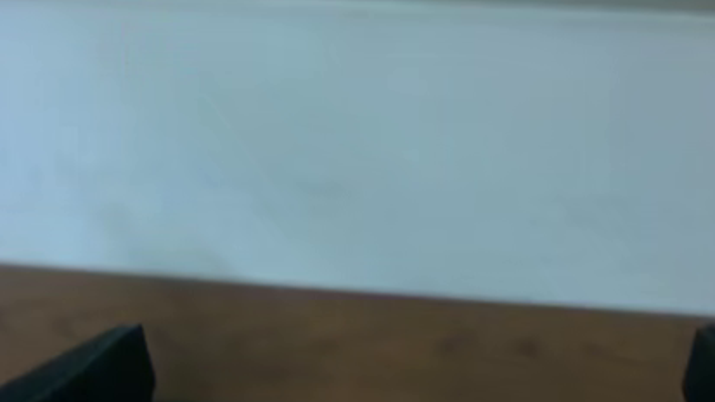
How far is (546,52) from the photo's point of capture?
1.830 ft

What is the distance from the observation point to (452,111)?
1.985 feet

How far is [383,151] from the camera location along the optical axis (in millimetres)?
641

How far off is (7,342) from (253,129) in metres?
0.354

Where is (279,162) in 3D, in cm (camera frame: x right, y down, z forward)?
(-9.0, -4.7, 67.0)

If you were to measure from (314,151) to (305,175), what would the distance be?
3.4cm

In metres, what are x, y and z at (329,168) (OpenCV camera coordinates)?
(-0.031, -0.038, 0.662)

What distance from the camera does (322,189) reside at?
2.218 feet

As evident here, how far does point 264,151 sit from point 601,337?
44.8 cm

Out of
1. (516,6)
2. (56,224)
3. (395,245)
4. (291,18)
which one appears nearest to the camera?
(516,6)

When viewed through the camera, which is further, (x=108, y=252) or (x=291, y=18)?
(x=108, y=252)

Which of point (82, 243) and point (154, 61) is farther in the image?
point (82, 243)

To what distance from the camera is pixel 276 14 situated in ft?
1.943

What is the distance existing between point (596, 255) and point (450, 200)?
0.188 meters

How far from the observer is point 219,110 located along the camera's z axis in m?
0.654

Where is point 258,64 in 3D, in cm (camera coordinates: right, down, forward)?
(-10.7, -14.9, 62.0)

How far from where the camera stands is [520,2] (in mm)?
552

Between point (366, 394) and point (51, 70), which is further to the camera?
point (51, 70)

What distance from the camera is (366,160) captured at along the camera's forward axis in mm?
649

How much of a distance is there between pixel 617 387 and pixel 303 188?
16.06 inches

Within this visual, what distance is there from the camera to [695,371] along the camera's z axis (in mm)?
90

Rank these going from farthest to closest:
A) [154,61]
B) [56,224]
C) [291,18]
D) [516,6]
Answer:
1. [56,224]
2. [154,61]
3. [291,18]
4. [516,6]

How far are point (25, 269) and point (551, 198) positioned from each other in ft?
2.238
